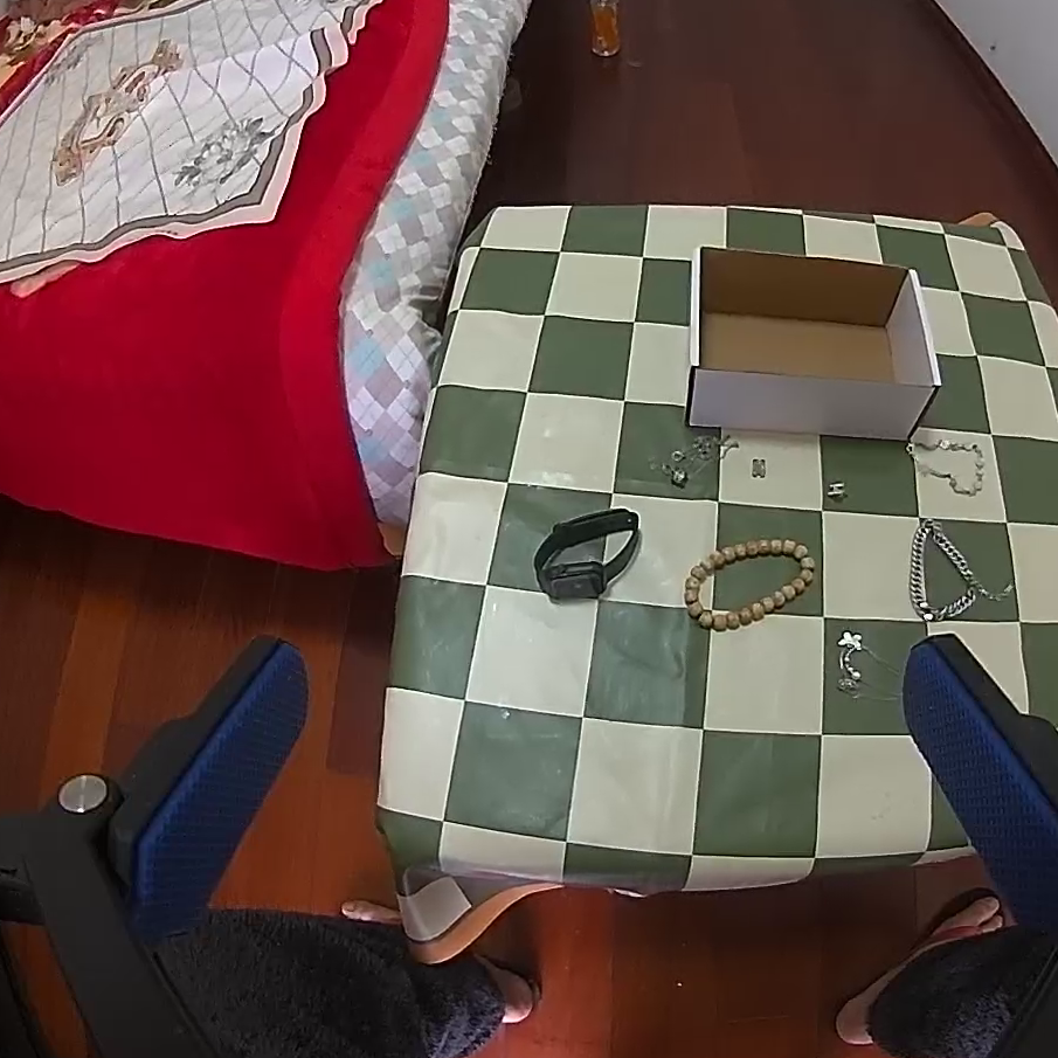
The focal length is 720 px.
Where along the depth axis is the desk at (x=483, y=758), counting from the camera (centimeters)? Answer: about 40.6 centimeters
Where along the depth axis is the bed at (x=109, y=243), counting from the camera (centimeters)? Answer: about 60.1 centimeters
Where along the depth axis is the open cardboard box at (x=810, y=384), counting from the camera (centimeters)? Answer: about 47.8 centimeters
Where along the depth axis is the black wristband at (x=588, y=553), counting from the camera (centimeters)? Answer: about 48.1 centimeters
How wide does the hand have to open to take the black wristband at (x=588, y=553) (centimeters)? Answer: about 7.1 centimeters
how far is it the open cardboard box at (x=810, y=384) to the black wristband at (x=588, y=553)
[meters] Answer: about 0.191 meters
